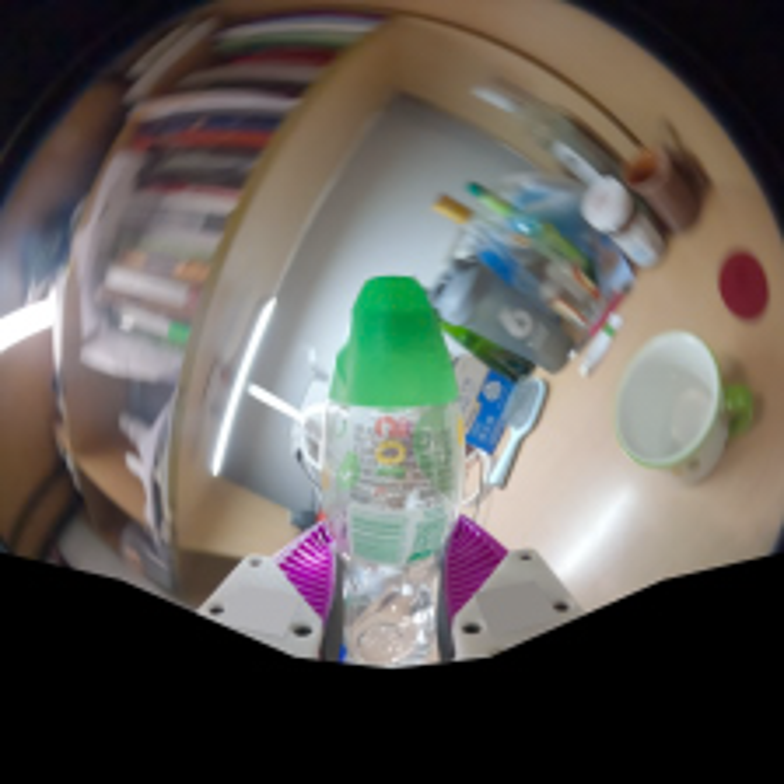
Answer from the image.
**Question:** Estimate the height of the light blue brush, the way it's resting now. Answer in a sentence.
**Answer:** I'd say 2.3 cm.

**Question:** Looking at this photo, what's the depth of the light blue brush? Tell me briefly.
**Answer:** Roughly 42.4 cm from the viewpoint.

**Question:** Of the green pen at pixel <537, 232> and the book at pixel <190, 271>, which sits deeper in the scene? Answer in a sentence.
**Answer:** I think the green pen.

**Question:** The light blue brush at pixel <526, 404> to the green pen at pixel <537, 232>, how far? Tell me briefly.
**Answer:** Roughly 25.5 cm.

